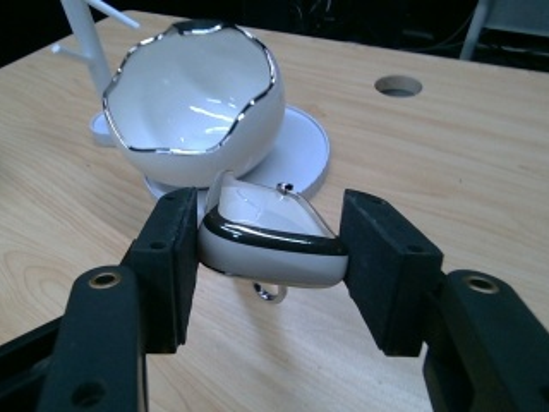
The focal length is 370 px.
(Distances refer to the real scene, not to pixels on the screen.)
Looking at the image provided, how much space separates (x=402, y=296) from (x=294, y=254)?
1.06 inches

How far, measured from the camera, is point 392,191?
1.014ft

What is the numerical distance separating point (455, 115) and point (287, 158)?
0.595 ft

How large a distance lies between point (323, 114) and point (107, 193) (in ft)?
0.749

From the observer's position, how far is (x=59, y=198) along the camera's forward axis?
321mm

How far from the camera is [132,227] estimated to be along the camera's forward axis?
0.961 feet

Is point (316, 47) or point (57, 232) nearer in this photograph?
point (57, 232)

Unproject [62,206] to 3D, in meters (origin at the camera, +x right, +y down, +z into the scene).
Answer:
(-0.188, 0.001, 0.314)

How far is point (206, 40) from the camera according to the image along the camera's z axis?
28.2cm

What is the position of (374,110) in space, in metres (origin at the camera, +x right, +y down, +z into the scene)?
(0.101, -0.097, 0.392)

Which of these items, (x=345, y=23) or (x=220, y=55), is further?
(x=345, y=23)

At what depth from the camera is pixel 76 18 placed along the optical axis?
302 millimetres

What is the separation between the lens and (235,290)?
250 mm

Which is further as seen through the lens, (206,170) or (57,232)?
(57,232)

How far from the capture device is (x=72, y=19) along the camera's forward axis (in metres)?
0.303

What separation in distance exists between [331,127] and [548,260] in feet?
0.662

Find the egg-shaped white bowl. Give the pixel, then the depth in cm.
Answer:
(189,103), 33.0 cm

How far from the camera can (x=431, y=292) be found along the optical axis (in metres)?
0.076
